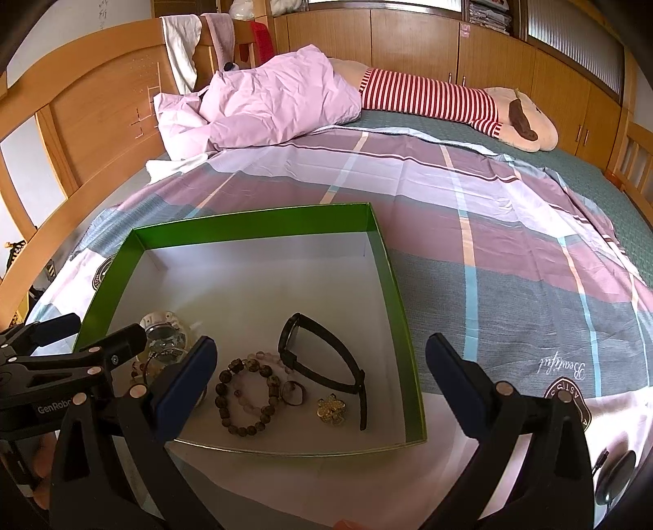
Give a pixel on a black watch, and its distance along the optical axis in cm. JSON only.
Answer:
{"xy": [323, 359], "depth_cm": 20.3}

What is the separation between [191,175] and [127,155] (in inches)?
9.60

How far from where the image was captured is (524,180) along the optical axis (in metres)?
0.395

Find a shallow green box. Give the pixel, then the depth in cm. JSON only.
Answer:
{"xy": [392, 294], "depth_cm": 17.0}

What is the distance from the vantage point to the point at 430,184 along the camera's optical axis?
1.284 feet

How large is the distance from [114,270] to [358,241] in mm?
267

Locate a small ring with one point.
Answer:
(295, 392)

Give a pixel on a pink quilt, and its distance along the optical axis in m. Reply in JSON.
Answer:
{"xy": [278, 106], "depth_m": 0.503}

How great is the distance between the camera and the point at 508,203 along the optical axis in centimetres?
34.8

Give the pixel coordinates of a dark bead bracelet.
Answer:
(245, 394)

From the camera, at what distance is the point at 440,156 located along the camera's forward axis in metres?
0.479

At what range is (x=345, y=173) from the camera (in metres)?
0.423

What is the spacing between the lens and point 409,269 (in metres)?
0.265

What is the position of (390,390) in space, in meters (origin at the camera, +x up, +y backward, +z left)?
(-0.100, -0.180, -0.055)

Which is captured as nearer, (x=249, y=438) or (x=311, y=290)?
(x=249, y=438)

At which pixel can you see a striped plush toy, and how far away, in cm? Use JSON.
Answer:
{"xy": [441, 98], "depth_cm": 66.9}

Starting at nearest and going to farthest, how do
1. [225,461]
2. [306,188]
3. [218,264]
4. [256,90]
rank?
[225,461]
[218,264]
[306,188]
[256,90]

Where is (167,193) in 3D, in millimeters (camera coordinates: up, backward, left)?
(138, -395, 292)

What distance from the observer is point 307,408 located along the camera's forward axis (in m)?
0.174

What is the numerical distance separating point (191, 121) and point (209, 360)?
1.960 feet

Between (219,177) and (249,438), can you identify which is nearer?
(249,438)

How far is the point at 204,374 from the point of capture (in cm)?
8.5

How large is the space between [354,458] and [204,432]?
0.122 m
